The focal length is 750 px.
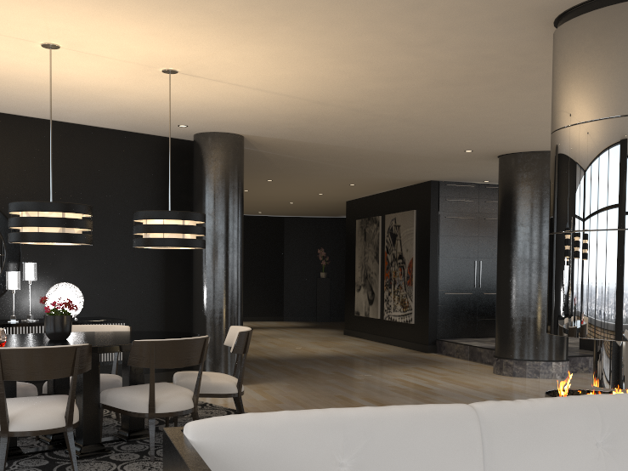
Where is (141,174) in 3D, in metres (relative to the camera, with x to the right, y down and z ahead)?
(-1.86, -0.65, 8.24)

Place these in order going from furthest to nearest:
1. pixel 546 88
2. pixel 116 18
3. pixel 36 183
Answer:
1. pixel 36 183
2. pixel 546 88
3. pixel 116 18

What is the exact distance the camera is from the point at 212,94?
21.3 feet

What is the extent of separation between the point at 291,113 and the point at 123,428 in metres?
3.31

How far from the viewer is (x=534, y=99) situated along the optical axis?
6.50 meters

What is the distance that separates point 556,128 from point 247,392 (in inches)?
177

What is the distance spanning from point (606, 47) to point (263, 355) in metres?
7.99

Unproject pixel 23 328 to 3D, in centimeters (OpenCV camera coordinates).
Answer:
(-261, 84, 673)

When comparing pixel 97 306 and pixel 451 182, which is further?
pixel 451 182

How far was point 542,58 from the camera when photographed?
5286mm

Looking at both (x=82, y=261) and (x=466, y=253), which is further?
(x=466, y=253)

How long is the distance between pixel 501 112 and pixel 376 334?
7398mm

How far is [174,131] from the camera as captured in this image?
321 inches

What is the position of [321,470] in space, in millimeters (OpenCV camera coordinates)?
(23, 711, 2219)

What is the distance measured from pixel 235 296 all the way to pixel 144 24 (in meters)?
3.95

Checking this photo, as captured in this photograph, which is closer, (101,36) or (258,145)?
(101,36)

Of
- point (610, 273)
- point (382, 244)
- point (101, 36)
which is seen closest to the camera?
point (610, 273)

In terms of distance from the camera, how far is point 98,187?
7908 mm

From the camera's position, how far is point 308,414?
2.29 m

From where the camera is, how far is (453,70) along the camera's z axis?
18.4 ft

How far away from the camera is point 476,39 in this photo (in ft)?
16.1

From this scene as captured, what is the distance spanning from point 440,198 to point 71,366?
27.6 feet

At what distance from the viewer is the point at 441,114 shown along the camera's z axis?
712 cm
